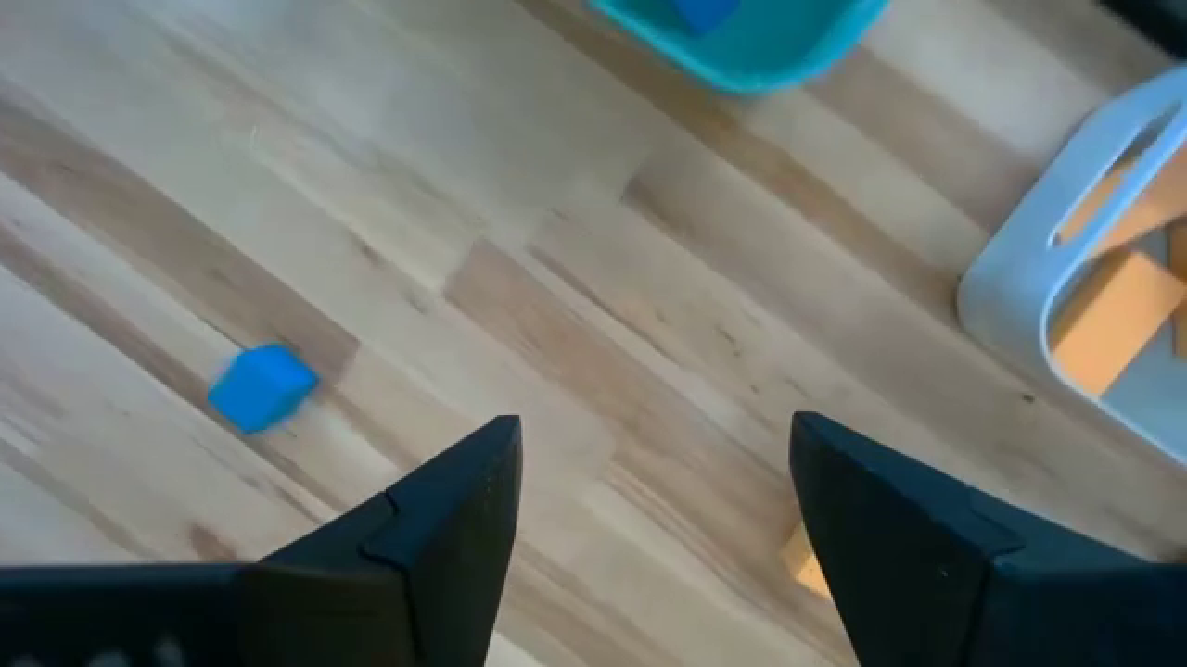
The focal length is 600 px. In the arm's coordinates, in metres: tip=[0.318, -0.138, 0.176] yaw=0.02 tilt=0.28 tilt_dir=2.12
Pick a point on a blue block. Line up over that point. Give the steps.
Blue block: at (262, 390)
Spot straight below the gripper: (682, 328)
Offset right in the picture: about -0.199 m
Offset up in the picture: about -0.029 m
Picture right, in the arm's axes = (cos(yaw), sin(yaw)) = (cos(0.02), sin(0.02)) = (1.000, 0.020)
Picture up, in the arm's axes = (-sin(yaw), cos(yaw)) = (-0.020, 1.000)
Move = offset right * picture right + offset up * picture up = -0.199 * (1.000, 0.020) + (-0.029) * (-0.020, 1.000) = (-0.198, -0.033) m
New position = tip + move = (0.318, -0.138) + (-0.198, -0.033) = (0.120, -0.171) m
Distance to move = sqrt((-0.198)^2 + (-0.033)^2) = 0.201 m
Lined up before the move (within 0.02 m)? 0.201 >= 0.02, so no
